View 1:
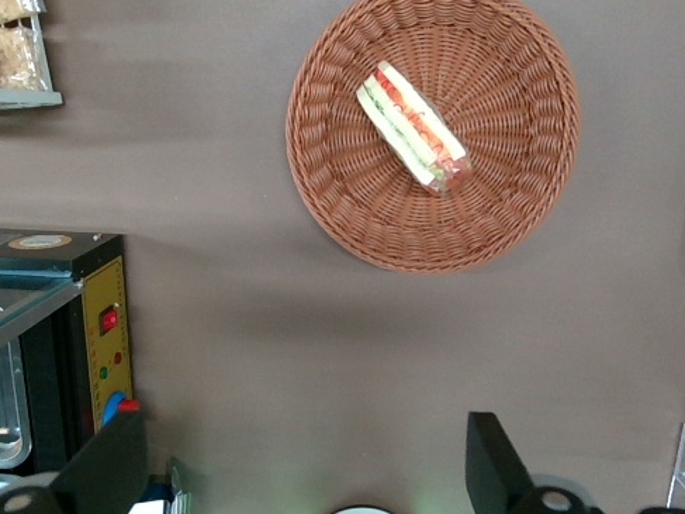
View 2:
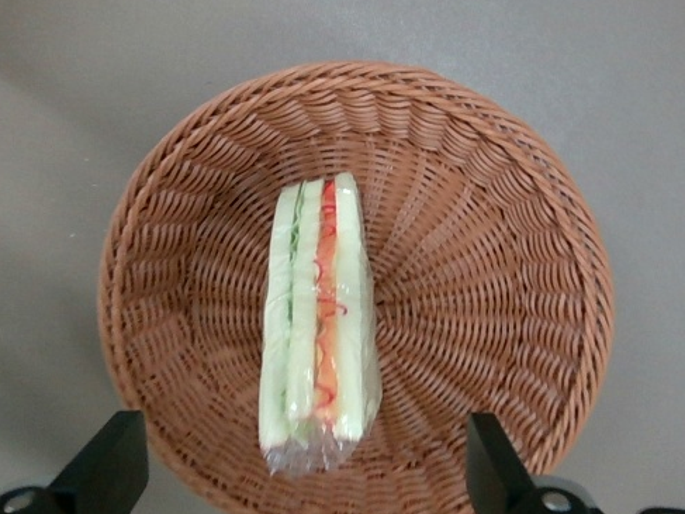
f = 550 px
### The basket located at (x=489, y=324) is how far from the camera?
0.344m

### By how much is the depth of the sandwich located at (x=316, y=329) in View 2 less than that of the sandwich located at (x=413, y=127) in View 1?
0.239m

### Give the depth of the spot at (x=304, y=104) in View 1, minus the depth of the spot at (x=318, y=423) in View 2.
0.304m

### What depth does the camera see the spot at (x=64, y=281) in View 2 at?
0.378m

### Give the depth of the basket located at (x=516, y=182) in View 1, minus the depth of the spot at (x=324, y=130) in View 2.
0.265m

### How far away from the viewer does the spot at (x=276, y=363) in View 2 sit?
0.261m

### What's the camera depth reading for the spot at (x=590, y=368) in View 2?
0.300m

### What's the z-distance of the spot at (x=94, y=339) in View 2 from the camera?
0.386m

